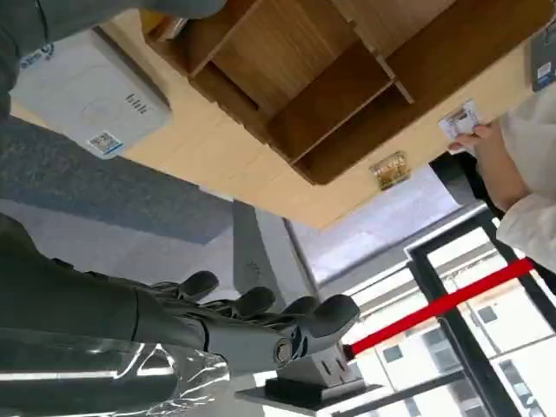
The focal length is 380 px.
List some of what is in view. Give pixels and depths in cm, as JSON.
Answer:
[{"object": "flat white square reader", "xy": [92, 97], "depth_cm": 29.4}]

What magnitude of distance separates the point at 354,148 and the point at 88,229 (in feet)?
5.814

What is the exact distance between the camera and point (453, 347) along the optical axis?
128.65 inches

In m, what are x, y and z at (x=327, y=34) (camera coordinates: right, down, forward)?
(0.037, -0.132, 0.286)

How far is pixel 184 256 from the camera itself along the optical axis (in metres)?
2.387

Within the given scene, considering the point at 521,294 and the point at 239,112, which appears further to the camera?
the point at 521,294

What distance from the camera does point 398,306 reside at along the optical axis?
12.513 ft

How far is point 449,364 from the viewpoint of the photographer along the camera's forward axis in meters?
3.468

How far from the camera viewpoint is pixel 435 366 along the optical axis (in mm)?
3541

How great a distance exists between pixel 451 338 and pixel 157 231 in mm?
2684

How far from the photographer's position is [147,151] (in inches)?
15.99

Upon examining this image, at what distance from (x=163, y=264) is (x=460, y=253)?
2.709 meters

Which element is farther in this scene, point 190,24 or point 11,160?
point 11,160

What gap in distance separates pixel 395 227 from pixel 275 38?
316.1cm

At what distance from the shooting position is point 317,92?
0.999 feet

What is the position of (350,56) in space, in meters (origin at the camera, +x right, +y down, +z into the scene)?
(0.055, -0.117, 0.293)

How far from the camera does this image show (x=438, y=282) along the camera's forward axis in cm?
351.1

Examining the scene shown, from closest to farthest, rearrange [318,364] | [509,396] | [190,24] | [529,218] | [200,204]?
[190,24] → [529,218] → [318,364] → [200,204] → [509,396]
